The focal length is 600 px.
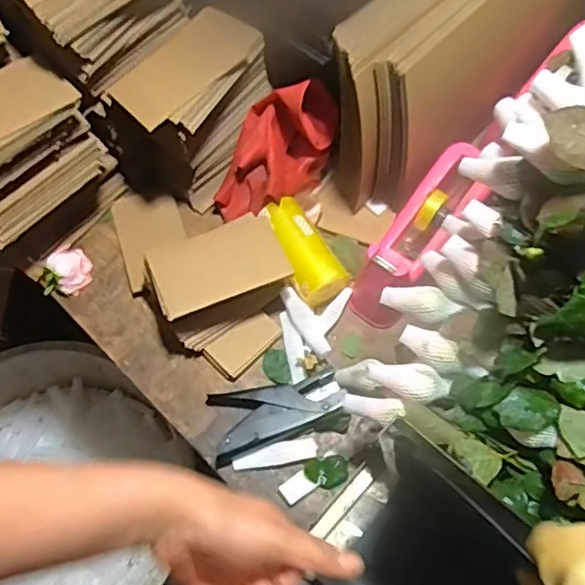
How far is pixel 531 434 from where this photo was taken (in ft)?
1.555

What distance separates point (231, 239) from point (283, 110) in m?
0.156

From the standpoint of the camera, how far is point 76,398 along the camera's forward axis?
4.041 feet

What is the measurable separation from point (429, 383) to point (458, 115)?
365 mm

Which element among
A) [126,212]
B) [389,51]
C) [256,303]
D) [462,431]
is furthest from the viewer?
[126,212]

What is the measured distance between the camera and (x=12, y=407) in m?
1.223

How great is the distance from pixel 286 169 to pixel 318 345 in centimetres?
21.3

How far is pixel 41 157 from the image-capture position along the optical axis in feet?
2.075

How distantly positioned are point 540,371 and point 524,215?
125mm

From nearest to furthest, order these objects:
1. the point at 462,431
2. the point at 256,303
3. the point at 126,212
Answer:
1. the point at 462,431
2. the point at 256,303
3. the point at 126,212

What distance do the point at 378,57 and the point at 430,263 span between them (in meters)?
0.201

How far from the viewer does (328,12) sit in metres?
0.584

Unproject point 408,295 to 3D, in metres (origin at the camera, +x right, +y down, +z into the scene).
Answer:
(0.105, 0.003, 0.542)

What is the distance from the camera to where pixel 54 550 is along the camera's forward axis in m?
0.340

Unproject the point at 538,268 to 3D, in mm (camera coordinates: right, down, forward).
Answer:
(191, -18, 465)

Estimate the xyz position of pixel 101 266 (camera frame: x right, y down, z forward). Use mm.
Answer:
(-230, -31, 725)

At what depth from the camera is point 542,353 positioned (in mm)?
472

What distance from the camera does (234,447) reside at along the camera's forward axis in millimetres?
616

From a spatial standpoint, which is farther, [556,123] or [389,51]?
[389,51]

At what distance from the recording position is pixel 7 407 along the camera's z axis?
122.0cm

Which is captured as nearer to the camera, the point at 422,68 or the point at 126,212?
the point at 422,68

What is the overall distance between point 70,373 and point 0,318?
20.9cm

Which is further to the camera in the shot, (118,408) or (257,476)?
(118,408)
